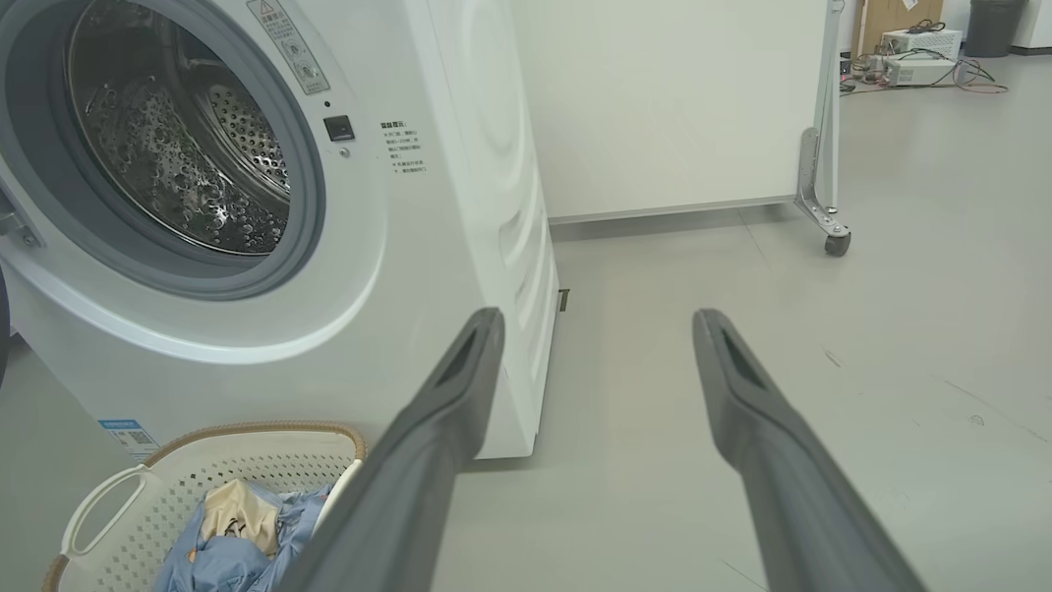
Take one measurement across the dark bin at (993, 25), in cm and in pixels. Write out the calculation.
Physical size ≈ 21.2 cm
Edges: (968, 22), (1016, 29)
Size in pixels = √((1016 - 968)² + (29 - 22)²) = 49 px
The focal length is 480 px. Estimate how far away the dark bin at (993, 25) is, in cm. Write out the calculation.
Depth = focal length · physical size / size in pixels = 480 · 21.2 / 49 = 207.7 cm
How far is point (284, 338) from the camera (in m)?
0.517
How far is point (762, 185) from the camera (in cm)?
105.5
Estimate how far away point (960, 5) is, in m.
2.342
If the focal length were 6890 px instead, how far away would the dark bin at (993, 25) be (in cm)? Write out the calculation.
Depth = focal length · physical size / size in pixels = 6890 · 21.2 / 49 = 2981.0 cm
